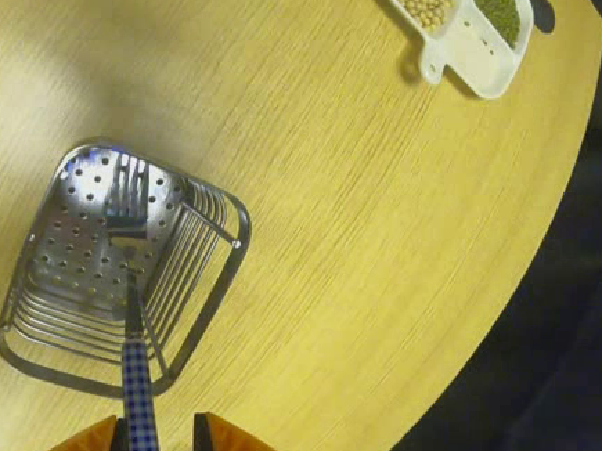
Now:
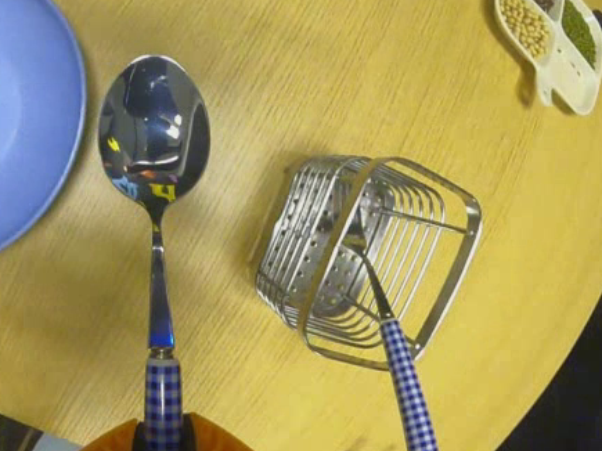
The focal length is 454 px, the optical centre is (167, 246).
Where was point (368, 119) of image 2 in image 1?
[176, 97]
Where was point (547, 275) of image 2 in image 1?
[431, 281]
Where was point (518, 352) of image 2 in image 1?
[392, 364]
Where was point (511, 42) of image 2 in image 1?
[393, 7]
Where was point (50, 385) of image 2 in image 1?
out of view
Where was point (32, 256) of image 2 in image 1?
out of view
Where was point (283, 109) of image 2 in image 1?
[66, 89]
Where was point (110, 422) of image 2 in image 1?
out of view
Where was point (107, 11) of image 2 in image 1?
out of view
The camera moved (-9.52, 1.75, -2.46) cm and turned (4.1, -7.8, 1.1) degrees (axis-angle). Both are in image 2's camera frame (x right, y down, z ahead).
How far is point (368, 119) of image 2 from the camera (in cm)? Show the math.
In image 1: (176, 97)
Lens distortion: too large to triangulate
Depth ≈ 26.5 cm
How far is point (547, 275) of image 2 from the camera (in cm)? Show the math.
In image 1: (431, 281)
Lens distortion: too large to triangulate
Depth ≈ 30.2 cm
